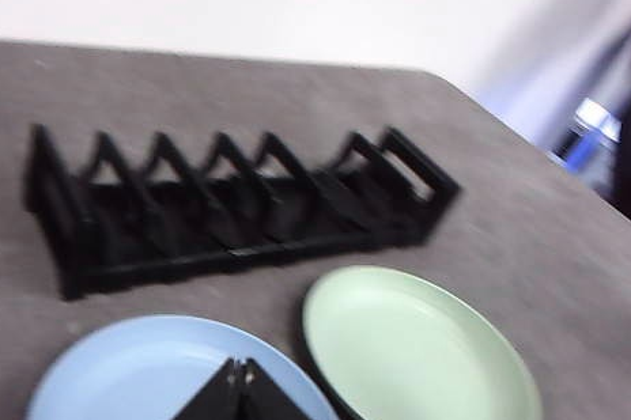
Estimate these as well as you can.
[request] Which side edge, left or right, would the blue plate at pixel x=123, y=382 leave the frame through if it took the shortest horizontal path out?
[reply] Left
[request] To centre the blue plate at pixel x=123, y=382 in the frame, would a left or right pan of the camera help?
[reply] Left
[request] Which half of the picture would contain the part of the green plate at pixel x=418, y=366, right or left, after a flip that keeps the top and bottom edges where they are?
[reply] Left
[request] Poking the green plate at pixel x=418, y=366 so it moves away from the image's vertical centre line: left or right side?
[reply] Left
